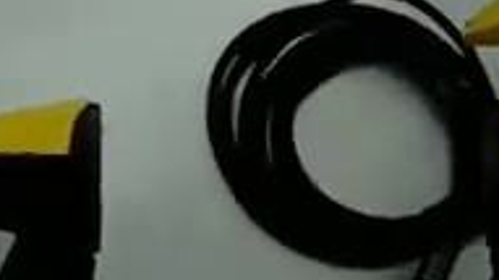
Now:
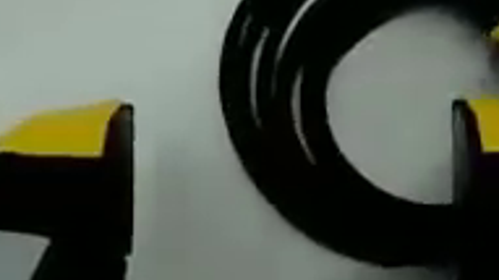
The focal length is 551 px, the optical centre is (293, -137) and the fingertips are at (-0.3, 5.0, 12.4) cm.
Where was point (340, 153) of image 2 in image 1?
[305, 174]
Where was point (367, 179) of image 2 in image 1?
[327, 195]
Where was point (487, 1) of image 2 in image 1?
[422, 62]
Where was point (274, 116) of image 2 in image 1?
[251, 140]
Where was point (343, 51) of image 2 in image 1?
[308, 91]
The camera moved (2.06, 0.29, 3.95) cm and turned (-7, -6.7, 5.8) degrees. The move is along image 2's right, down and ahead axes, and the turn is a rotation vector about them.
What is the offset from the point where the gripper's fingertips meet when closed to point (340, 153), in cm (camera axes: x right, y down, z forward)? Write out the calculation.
In image 1: (305, 174)
Lens distortion: too large to triangulate
Estimated depth ~ 13.7 cm
Right of the camera ~ 1.3 cm
Down from the camera ~ 8.0 cm
From the fingertips = (right, down, depth) - fingertips = (1.3, 8.0, 13.7) - (-0.3, 5.0, 12.4) = (1.6, 3.0, 1.3) cm
Would the fingertips close on that exact spot? no
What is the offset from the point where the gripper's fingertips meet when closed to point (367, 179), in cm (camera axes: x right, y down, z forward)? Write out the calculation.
In image 1: (327, 195)
Lens distortion: too large to triangulate
Estimated depth ~ 13.2 cm
Right of the camera ~ 2.0 cm
Down from the camera ~ 8.6 cm
From the fingertips = (right, down, depth) - fingertips = (2.0, 8.6, 13.2) - (-0.3, 5.0, 12.4) = (2.3, 3.6, 0.8) cm
Would the fingertips close on that exact spot? no
